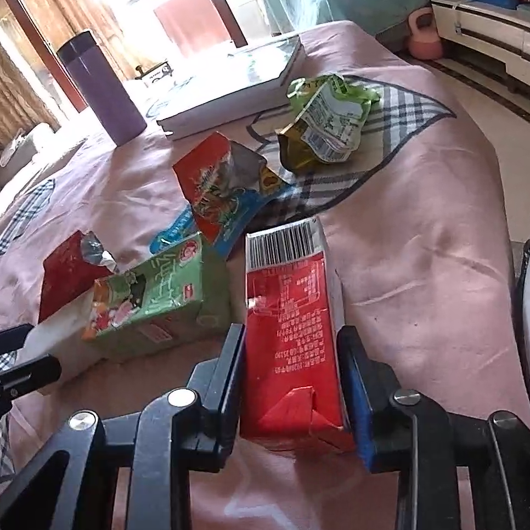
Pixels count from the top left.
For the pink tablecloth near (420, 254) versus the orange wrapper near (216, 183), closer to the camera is the pink tablecloth.
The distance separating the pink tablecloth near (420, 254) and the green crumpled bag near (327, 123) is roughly 4.9 in.
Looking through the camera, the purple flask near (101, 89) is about 16.2 in away.
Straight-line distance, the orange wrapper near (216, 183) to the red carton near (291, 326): 5.5 in.
